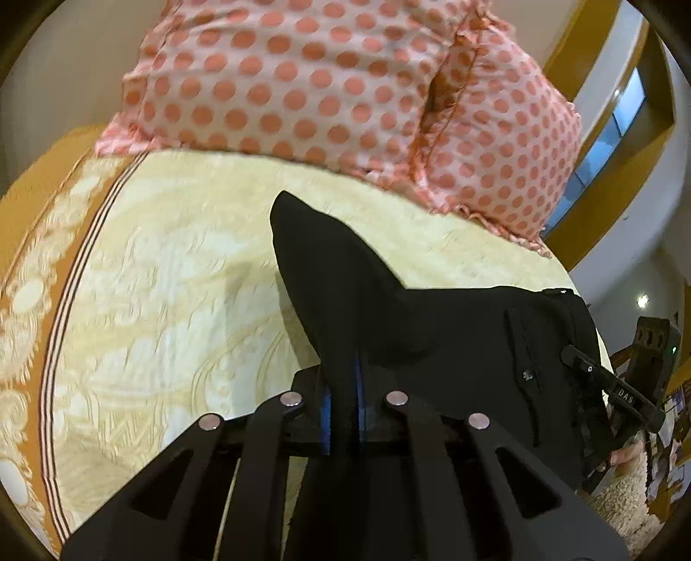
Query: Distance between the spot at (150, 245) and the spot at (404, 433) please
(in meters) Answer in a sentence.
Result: The distance from the spot at (150, 245) to the spot at (404, 433) is 0.215 meters.
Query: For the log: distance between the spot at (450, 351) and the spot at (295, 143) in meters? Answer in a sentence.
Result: Going straight from the spot at (450, 351) to the spot at (295, 143) covers 0.296 meters.
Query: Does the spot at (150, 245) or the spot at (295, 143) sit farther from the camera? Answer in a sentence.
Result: From the camera's viewpoint, the farther of the spot at (150, 245) and the spot at (295, 143) is the spot at (295, 143).
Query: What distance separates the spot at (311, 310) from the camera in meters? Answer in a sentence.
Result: The scene depth at the spot at (311, 310) is 0.117 meters.
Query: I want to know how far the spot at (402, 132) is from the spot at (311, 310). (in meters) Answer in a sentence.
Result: The direct distance between the spot at (402, 132) and the spot at (311, 310) works out to 0.337 meters.
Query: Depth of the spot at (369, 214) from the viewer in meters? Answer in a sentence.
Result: The depth of the spot at (369, 214) is 0.309 meters.
